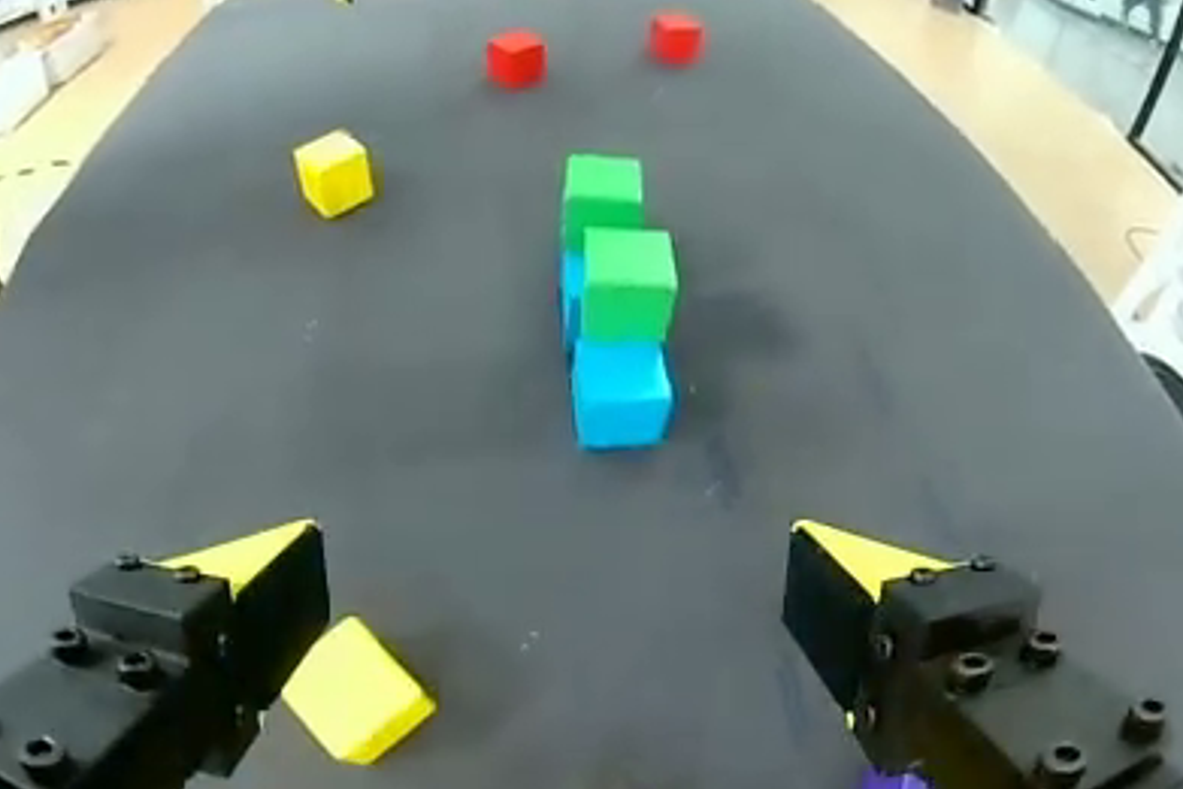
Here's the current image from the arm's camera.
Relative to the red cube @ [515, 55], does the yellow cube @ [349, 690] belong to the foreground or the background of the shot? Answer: The foreground.
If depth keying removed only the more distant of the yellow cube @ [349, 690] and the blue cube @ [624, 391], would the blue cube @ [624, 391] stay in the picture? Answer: No.
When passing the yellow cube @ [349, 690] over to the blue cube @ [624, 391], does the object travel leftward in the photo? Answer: No.
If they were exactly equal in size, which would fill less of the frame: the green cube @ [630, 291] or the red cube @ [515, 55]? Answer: The red cube.
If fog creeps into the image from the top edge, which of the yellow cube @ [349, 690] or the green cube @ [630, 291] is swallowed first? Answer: The green cube.
